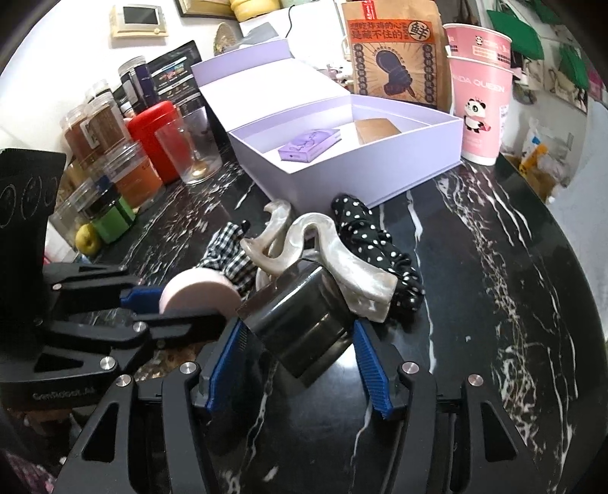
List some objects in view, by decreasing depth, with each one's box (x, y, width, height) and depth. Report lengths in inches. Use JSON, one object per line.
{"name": "lavender cardboard box", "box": [193, 39, 269, 175], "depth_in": 12.4}
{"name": "red plastic jar", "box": [127, 101, 54, 83], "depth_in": 11.2}
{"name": "clear plastic cup", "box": [155, 108, 67, 77], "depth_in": 10.8}
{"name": "small purple box", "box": [278, 129, 63, 34], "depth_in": 10.6}
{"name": "black white gingham scrunchie", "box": [196, 222, 61, 75], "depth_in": 6.7}
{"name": "black polka dot scrunchie", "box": [331, 194, 94, 118], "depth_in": 5.5}
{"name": "pearl white hair claw", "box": [241, 200, 157, 122], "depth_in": 4.1}

